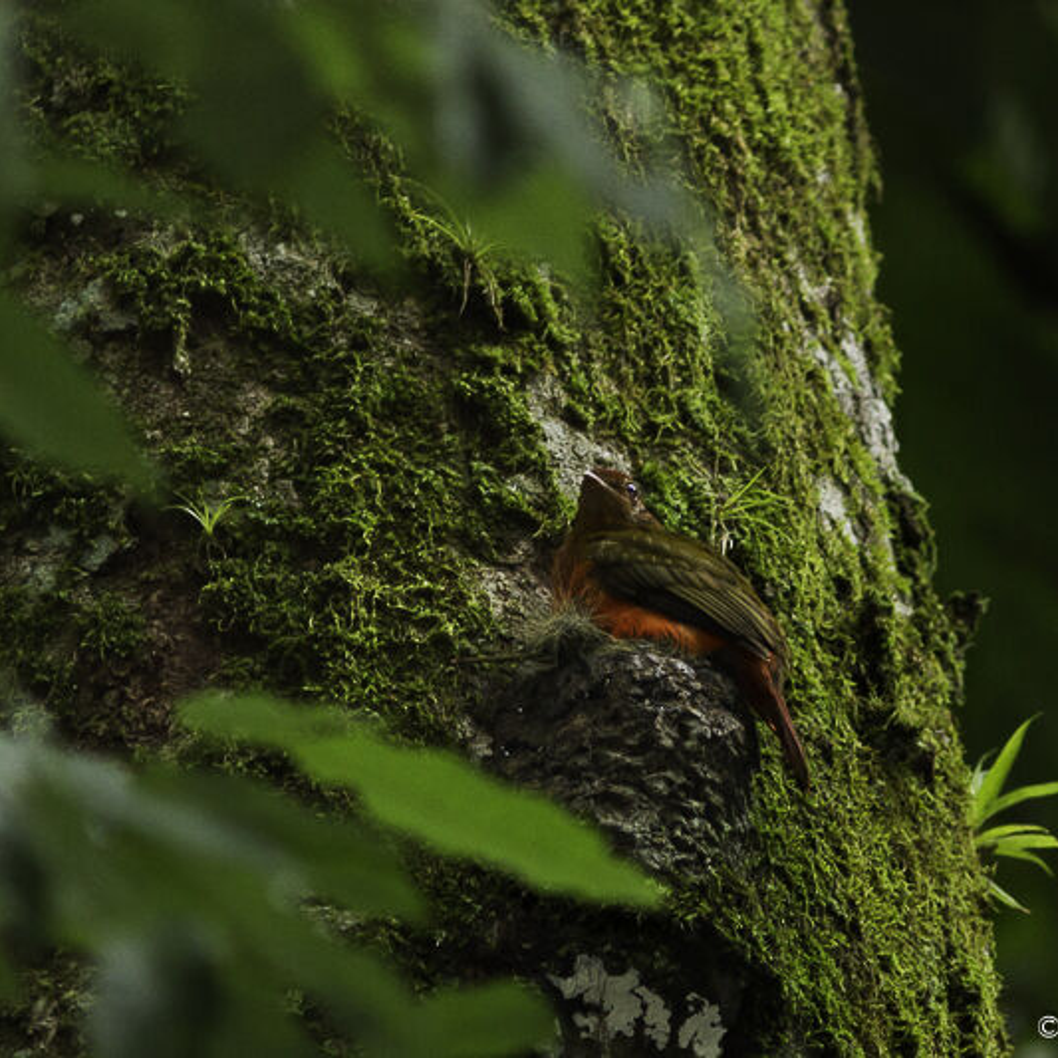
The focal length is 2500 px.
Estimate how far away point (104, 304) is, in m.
1.186
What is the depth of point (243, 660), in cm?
111.3
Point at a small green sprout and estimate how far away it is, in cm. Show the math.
Location: (999, 802)
Edges: (1017, 910), (1019, 725)
Apparent span = √((1019 − 1017)² + (910 − 725)²) = 185 px
Physical span ≈ 10.6 cm
Distance from the camera = focal length × physical span / apparent span = 2500 × 10.6 / 185 = 143.2 cm
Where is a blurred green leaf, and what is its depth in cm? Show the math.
Location: (433, 796)
Edges: (195, 697), (660, 896)
Apparent span = √((660 − 195)² + (896 − 697)²) = 506 px
Physical span ≈ 15.2 cm
Distance from the camera = focal length × physical span / apparent span = 2500 × 15.2 / 506 = 75.1 cm
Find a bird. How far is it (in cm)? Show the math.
Location: (673, 598)
Edges: (578, 511), (808, 781)
Apparent span = √((808 − 578)² + (781 − 511)²) = 355 px
Physical span ≈ 17.8 cm
Distance from the camera = focal length × physical span / apparent span = 2500 × 17.8 / 355 = 125.4 cm
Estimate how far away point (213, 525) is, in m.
1.132
